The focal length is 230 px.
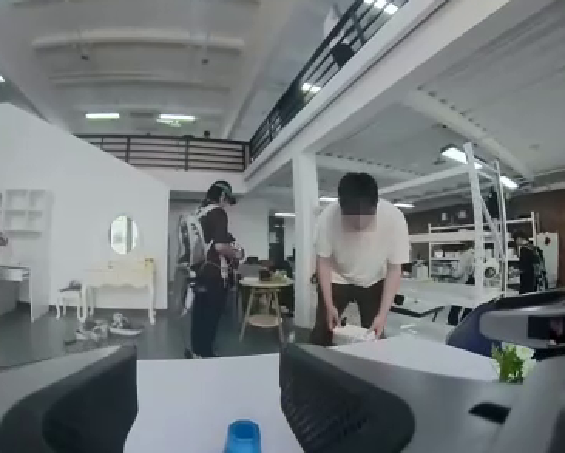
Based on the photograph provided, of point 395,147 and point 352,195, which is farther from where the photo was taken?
point 395,147

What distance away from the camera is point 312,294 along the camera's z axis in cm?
313.2

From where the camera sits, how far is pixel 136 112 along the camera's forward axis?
685.5 centimetres

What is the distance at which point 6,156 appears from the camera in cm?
201.0

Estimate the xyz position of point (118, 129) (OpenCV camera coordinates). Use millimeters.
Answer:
(-5891, -3784, 6912)

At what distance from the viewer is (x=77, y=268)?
101.40 inches

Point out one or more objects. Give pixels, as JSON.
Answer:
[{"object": "blue cup", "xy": [244, 452]}]

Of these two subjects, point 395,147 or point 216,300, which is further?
point 395,147

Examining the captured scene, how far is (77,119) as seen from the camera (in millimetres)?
6166

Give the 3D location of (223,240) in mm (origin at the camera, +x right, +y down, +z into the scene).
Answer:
(-471, 112, 1840)

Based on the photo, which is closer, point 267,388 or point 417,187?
point 267,388

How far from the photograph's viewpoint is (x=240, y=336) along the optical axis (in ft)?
8.40

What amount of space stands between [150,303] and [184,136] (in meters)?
4.10

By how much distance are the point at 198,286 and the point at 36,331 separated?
2283 millimetres

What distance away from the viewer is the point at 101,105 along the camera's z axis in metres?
6.01

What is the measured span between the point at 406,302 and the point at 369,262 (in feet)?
6.91

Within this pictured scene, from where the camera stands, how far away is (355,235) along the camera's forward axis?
1.39m

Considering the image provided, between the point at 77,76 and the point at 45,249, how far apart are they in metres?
5.86
